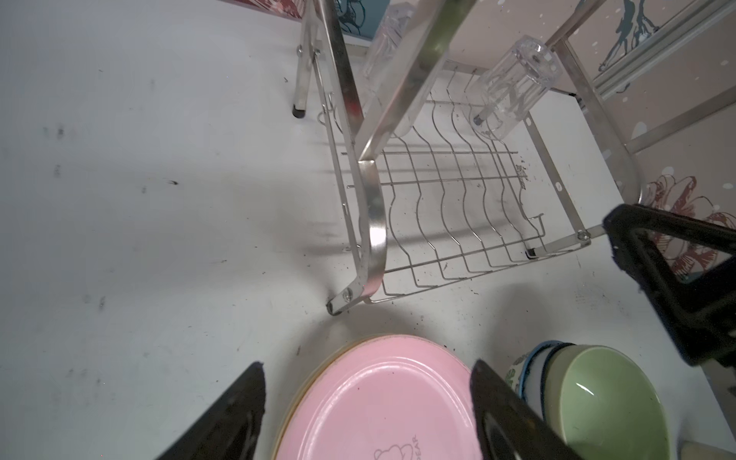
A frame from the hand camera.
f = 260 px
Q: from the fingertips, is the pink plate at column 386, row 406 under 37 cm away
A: Yep
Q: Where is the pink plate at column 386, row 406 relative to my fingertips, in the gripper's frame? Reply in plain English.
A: Measured from the fingertips in gripper coordinates, the pink plate at column 386, row 406 lies 2.0 cm right, 15.1 cm down and 7.6 cm forward.
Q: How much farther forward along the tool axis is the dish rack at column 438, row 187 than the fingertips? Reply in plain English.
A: 28.7 cm or so.
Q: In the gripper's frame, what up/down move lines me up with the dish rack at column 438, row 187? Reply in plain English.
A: For the arm to point straight at the dish rack at column 438, row 187, its up/down shift in the gripper's own frame is 3.3 cm down.
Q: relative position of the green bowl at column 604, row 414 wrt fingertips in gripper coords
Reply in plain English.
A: The fingertips need to go 23.9 cm right, 18.7 cm down and 8.7 cm forward.
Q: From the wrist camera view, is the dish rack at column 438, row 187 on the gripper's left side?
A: Nope
